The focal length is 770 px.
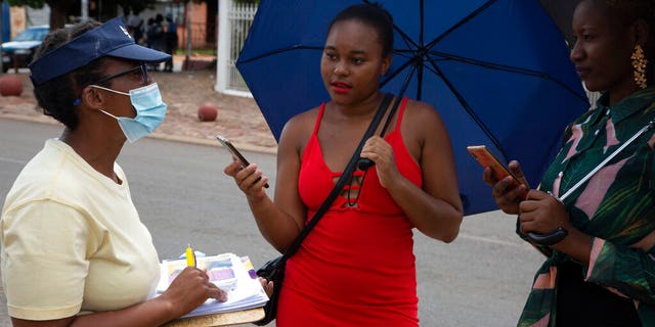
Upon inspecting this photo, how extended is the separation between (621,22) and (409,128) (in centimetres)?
71

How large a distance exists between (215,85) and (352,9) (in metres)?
18.1

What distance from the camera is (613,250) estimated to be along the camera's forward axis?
2014 mm

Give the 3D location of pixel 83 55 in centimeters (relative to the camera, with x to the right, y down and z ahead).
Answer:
(-69, -30, 217)

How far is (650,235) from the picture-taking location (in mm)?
2012

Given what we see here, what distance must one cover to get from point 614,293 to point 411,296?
2.20 ft

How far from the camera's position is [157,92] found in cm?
243

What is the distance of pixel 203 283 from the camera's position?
88.8 inches

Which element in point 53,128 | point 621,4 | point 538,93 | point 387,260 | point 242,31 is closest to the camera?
point 621,4

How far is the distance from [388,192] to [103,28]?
0.99 metres

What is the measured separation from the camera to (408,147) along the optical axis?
2.46m

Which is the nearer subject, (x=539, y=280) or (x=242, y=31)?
(x=539, y=280)

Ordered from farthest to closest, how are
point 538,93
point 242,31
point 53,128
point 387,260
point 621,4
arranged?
point 242,31
point 53,128
point 538,93
point 387,260
point 621,4

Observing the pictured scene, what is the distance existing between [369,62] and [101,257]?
104 centimetres

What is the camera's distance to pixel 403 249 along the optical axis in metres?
2.51

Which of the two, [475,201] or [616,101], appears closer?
[616,101]

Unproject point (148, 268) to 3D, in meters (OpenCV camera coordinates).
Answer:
(-0.52, 0.31, 2.25)

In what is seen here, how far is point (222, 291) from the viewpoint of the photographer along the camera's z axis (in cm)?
232

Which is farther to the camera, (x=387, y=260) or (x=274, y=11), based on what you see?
(x=274, y=11)

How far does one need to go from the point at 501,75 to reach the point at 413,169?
2.37 feet

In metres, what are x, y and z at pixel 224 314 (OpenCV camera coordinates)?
(-0.30, 0.45, 2.27)

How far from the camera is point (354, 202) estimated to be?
246 centimetres

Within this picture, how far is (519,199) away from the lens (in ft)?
7.91
